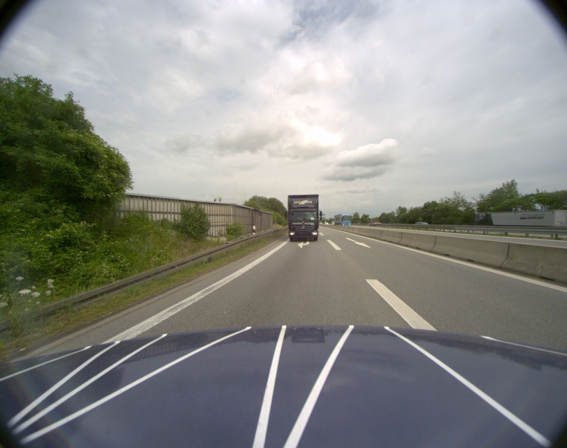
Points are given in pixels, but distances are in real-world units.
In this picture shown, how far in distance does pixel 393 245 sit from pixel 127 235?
14878 millimetres

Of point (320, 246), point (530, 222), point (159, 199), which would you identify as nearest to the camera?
point (159, 199)

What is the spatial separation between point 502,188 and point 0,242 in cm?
7747

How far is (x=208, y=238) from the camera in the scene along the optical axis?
13635mm

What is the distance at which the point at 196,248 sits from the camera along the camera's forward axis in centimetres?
1163

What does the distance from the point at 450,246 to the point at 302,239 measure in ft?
36.7

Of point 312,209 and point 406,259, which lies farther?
point 312,209

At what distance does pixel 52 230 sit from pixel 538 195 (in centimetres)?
6877

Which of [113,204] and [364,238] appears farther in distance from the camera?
[364,238]

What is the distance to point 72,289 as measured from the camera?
18.8 ft

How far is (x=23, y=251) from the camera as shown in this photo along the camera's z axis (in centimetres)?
526

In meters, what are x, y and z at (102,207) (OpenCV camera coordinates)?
(-6.69, -0.70, 7.34)

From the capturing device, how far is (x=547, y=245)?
12.2 m

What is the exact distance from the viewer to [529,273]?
5339mm

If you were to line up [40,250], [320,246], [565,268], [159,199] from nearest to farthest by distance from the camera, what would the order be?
1. [565,268]
2. [40,250]
3. [159,199]
4. [320,246]

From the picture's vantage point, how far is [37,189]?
6233 millimetres

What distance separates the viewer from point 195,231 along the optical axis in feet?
39.0

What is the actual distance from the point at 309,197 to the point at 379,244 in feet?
21.8

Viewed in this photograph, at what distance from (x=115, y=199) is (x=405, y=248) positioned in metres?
14.2

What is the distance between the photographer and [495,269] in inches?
247

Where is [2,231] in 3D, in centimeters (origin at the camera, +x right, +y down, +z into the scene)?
(-766, 15, 541)

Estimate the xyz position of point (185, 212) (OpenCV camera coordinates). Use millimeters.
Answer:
(-5872, -796, 11804)

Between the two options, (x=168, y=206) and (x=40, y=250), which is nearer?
(x=40, y=250)
